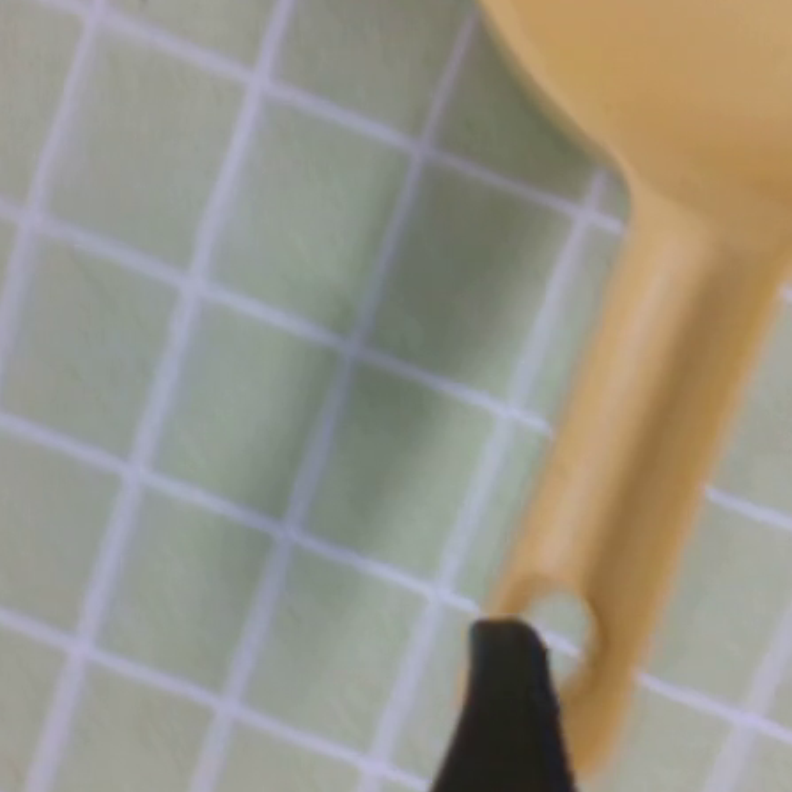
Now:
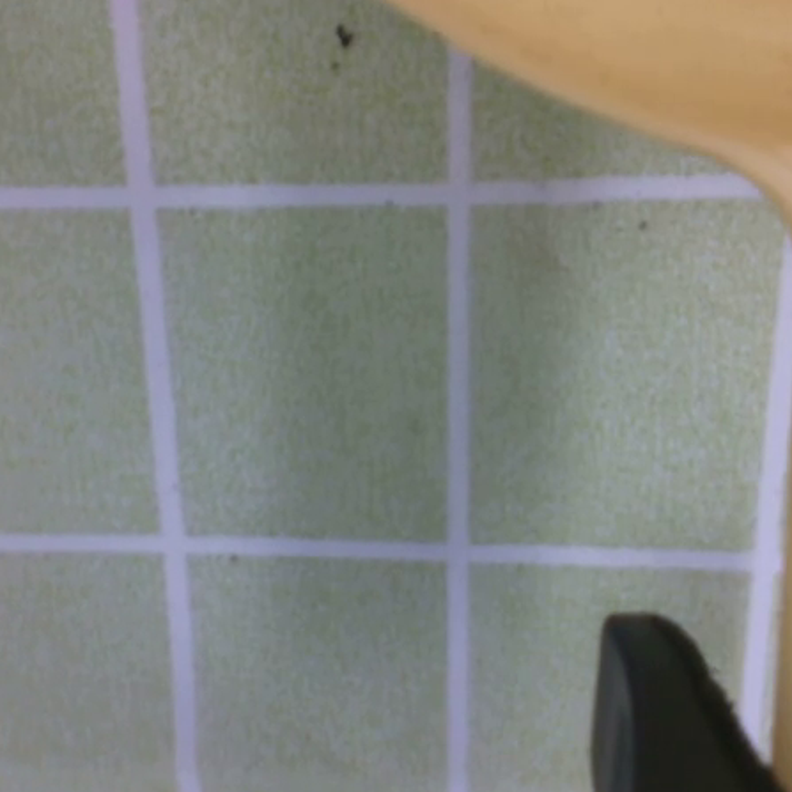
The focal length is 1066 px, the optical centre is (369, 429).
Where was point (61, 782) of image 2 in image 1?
[123, 236]
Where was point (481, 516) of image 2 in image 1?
[445, 149]
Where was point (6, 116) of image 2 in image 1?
out of view
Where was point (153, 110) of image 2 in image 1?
out of view
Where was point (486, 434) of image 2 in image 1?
[467, 100]
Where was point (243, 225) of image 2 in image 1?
out of view
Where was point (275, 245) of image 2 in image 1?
out of view
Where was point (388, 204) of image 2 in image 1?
out of view
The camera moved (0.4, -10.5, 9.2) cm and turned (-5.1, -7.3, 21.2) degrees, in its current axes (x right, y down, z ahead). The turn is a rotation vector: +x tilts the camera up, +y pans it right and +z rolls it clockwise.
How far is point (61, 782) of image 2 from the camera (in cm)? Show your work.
In image 1: (123, 236)
Lens distortion: small
Without the rotation = (123, 236) rotated by (5.1, 7.3, -21.2) degrees = (188, 222)
Shift in y = 222 - 782 = -560 px
Pixels from centre = 222 - 429 = -207 px
Depth = (focal length * move down - pixels from centre * move ahead) / shift = (1066 * (-10.5) - (-207) * 9.2) / (-560) = (-11193 - (-1904.4)) / (-560) = -9288.6 / (-560) = 16.6 cm
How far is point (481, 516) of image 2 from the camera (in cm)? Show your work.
In image 1: (445, 149)
Lens distortion: small
Without the rotation = (445, 149) rotated by (5.1, 7.3, -21.2) degrees = (455, 9)
Shift in y = 9 - 516 = -507 px
Pixels from centre = 9 - 429 = -420 px
Depth = (focal length * move down - pixels from centre * move ahead) / shift = (1066 * (-10.5) - (-420) * 9.2) / (-507) = (-11193 - (-3864)) / (-507) = -7329 / (-507) = 14.5 cm
